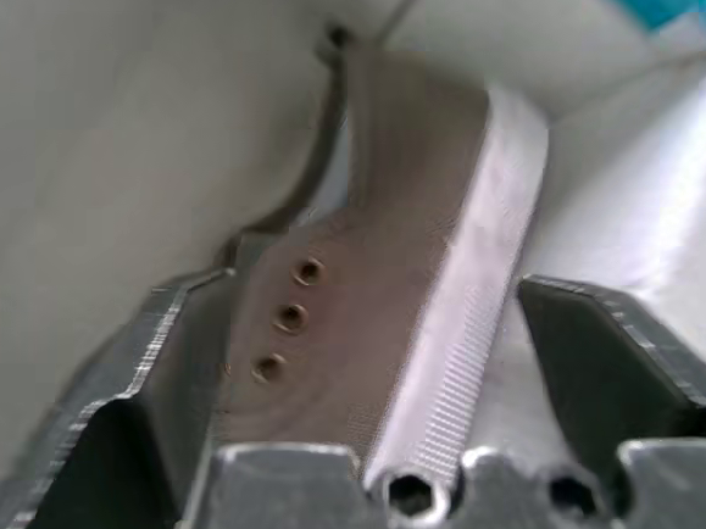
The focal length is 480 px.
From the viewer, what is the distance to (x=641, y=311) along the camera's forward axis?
7.5cm

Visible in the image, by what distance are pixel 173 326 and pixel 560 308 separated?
0.07m

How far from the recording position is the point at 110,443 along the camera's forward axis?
0.06 meters

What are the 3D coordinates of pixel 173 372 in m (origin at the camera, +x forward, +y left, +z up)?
(0.068, 0.025, -0.015)

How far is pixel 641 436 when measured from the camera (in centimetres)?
6.8

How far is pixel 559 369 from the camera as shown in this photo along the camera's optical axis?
90 mm

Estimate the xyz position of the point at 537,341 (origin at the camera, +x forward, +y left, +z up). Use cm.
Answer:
(9.6, -3.7, -1.5)

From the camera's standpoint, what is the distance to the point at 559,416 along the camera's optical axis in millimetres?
90

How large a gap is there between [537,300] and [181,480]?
70 millimetres

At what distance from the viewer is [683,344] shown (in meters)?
0.07

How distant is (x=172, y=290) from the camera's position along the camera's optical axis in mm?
78

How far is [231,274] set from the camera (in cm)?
9.6

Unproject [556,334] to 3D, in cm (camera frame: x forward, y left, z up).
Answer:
(8.9, -3.7, -1.3)

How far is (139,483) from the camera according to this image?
63 mm

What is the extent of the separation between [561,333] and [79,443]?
77 millimetres
